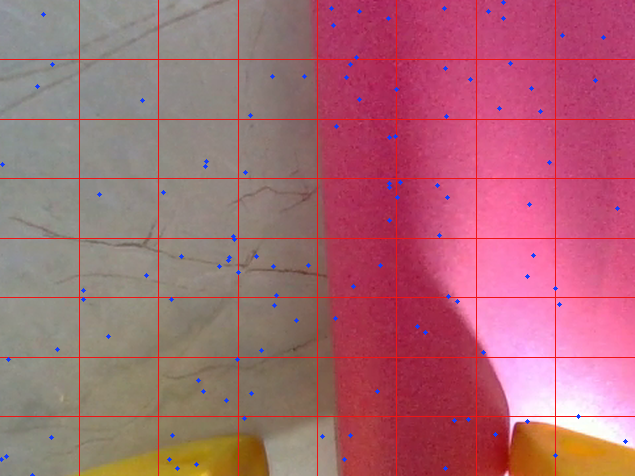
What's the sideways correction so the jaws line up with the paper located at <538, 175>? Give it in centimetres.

2.6 to the right

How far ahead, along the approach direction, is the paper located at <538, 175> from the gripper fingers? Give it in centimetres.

1.4

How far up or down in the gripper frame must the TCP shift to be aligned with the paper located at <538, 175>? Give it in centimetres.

4.7 up

